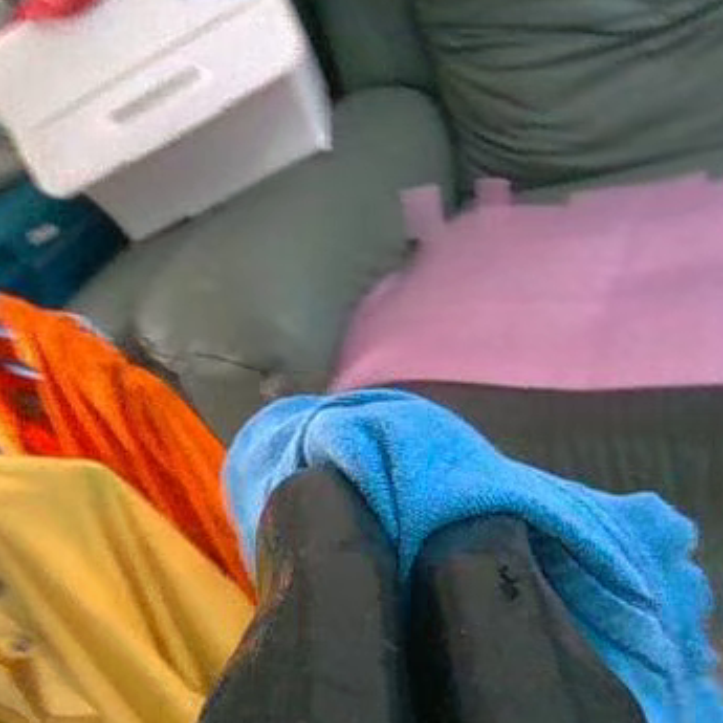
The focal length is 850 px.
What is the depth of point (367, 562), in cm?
7.4
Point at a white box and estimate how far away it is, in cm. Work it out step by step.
Pixel: (162, 76)
Edge pixels: (23, 157), (298, 19)
Apparent size = √((298 − 23)² + (157 − 19)²) = 308 px
True size ≈ 35.2 cm
Depth = focal length × true size ÷ apparent size = 850 × 35.2 ÷ 308 = 97.1 cm
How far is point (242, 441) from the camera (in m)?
0.12
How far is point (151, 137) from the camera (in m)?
0.96
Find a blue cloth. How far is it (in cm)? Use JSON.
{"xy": [495, 495], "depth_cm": 8.7}
